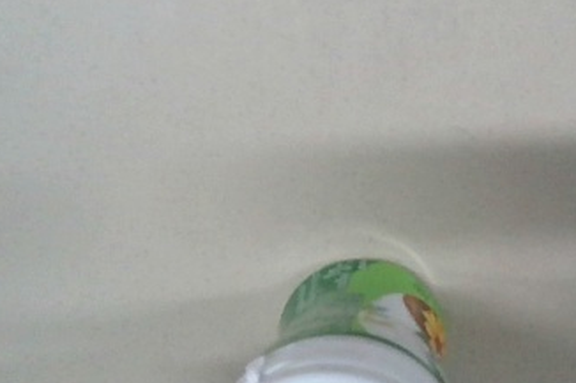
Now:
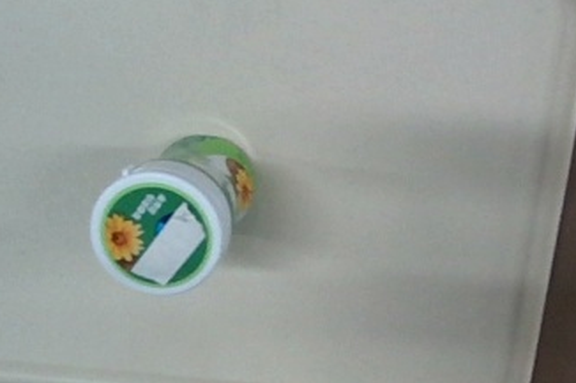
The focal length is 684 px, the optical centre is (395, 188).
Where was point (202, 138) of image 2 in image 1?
[352, 266]
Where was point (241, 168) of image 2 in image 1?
[426, 309]
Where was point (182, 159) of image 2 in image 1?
[350, 327]
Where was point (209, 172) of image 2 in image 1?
[399, 340]
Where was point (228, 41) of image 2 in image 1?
[376, 97]
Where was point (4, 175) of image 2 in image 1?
[42, 364]
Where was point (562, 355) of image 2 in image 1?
out of view
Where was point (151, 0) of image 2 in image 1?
[242, 50]
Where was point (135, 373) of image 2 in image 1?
out of view
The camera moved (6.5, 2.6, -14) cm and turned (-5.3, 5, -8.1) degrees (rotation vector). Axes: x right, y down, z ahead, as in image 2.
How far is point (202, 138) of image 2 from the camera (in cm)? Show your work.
Same point in image 1: (352, 266)
Lens distortion: small
Without the rotation = (352, 266) rotated by (5.3, -5, 8.1) degrees = (286, 192)
Disparity in x = 286 - 202 = 84 px
Pixels from centre = 286 - 395 = -109 px
Depth = (focal length * move right - pixels from centre * move ahead) / disparity = (684 * 6.5 - (-109) * (-14)) / 84 = (4446 - 1526) / 84 = 2920 / 84 = 34.8 cm
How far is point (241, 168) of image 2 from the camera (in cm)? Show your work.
Same point in image 1: (426, 309)
Lens distortion: small
Without the rotation = (426, 309) rotated by (5.3, -5, 8.1) degrees = (354, 244)
Disparity in x = 354 - 241 = 113 px
Pixels from centre = 354 - 395 = -41 px
Depth = (focal length * move right - pixels from centre * move ahead) / disparity = (684 * 6.5 - (-41) * (-14)) / 113 = (4446 - 574) / 113 = 3872 / 113 = 34.3 cm
